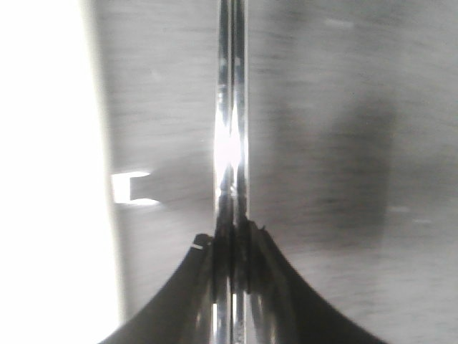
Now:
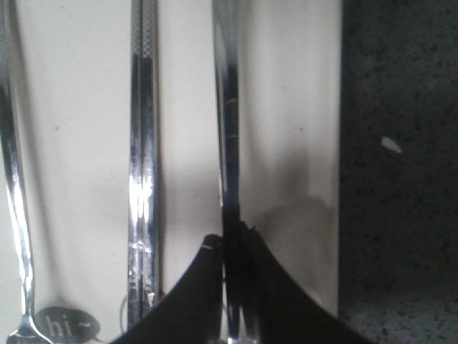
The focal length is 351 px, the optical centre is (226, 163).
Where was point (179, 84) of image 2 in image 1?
out of view
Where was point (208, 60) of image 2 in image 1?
out of view
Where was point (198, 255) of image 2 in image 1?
on the gripper
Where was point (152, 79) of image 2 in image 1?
out of view
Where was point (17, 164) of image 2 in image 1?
out of view
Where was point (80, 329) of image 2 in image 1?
out of view
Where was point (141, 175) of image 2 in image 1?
out of view
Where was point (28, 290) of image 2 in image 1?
out of view
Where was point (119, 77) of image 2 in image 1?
out of view
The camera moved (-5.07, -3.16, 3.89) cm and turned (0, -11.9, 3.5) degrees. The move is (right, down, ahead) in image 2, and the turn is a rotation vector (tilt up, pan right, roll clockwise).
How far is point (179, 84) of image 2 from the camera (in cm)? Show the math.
Match in image 1: out of view, so can't triangulate
Depth ≈ 12.8 cm
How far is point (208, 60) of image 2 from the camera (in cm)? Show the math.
Match in image 1: out of view, so can't triangulate
Depth ≈ 12.4 cm
